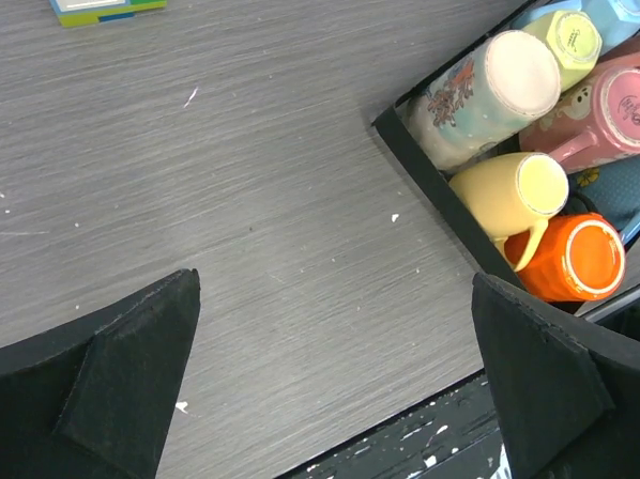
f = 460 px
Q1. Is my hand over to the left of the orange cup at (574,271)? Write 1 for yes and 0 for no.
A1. 1

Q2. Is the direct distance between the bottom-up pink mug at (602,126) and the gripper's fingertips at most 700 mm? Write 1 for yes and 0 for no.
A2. 1

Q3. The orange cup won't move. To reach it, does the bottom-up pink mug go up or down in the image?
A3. down

